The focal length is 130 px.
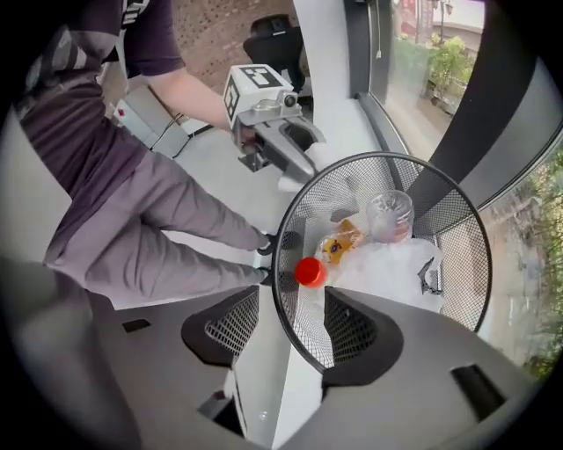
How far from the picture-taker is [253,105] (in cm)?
13.0

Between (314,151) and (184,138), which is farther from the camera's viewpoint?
(184,138)

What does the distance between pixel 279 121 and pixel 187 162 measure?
1.98 metres

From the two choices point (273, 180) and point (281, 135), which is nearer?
point (281, 135)

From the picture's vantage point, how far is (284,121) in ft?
0.48

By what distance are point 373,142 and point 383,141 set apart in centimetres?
4.3

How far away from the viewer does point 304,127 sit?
157 mm

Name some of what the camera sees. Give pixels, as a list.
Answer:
- red cap (308, 272)
- clear cup (389, 214)

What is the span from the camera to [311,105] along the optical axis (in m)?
1.11

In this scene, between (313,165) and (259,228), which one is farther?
(259,228)

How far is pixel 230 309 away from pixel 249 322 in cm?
4.0

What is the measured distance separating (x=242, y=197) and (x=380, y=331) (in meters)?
0.97

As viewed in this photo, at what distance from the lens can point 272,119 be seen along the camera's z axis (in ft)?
0.47

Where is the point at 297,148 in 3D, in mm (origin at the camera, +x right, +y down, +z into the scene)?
(13, -83, 135)

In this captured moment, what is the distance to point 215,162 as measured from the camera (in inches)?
47.76

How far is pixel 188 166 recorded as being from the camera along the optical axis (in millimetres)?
1390

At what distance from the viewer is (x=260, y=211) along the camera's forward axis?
822 millimetres

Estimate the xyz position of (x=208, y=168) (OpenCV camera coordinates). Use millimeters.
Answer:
(-813, -590, 1215)
